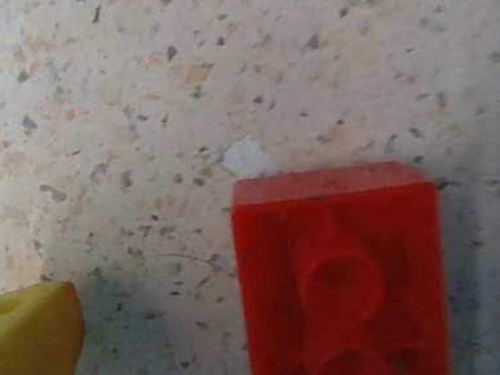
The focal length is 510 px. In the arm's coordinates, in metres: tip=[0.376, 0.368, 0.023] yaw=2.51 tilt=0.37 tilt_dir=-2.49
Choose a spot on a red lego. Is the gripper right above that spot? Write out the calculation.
Red lego: pixel (343, 300)
Where the gripper would land: (297, 306)
Error right in the image: about 0.005 m
Error up in the image: about 0.008 m
Image right, in the arm's axes = (cos(yaw), sin(yaw)) = (cos(2.51), sin(2.51)) = (-0.807, 0.590)
Image up, in the arm's axes = (-sin(yaw), cos(yaw)) = (-0.590, -0.807)
Move = error right * image right + error up * image up = 0.005 * (-0.807, 0.590) + 0.008 * (-0.590, -0.807) = (-0.009, -0.004) m
Target = tip + move = (0.376, 0.368) + (-0.009, -0.004) = (0.367, 0.364) m
Length of the move = sqrt((-0.009)^2 + (-0.004)^2) = 0.010 m
Lined up (within 0.02 m)? 0.010 < 0.02, so yes
